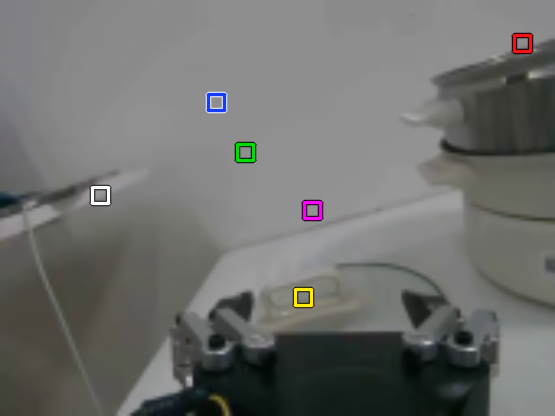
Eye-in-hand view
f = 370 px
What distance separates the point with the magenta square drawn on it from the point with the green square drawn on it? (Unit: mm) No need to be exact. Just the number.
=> 174
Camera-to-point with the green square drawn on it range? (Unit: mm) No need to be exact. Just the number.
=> 732
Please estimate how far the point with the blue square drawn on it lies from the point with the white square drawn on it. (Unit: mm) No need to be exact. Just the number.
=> 292
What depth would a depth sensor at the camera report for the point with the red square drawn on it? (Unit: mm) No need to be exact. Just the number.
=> 600
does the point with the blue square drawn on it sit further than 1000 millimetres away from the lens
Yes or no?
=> No
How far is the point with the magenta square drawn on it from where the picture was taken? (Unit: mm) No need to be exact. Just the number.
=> 744
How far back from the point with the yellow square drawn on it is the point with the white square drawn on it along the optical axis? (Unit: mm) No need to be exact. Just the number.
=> 121
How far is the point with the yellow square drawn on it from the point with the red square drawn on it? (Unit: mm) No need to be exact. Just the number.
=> 574
